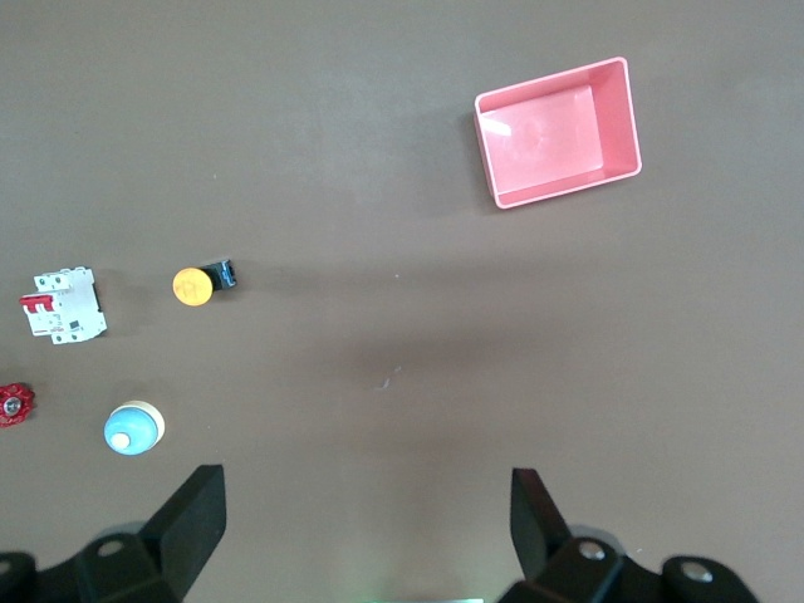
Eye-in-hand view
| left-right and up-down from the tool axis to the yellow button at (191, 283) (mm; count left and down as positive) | 200, -42 |
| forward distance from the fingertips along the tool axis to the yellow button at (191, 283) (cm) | 33.0 |
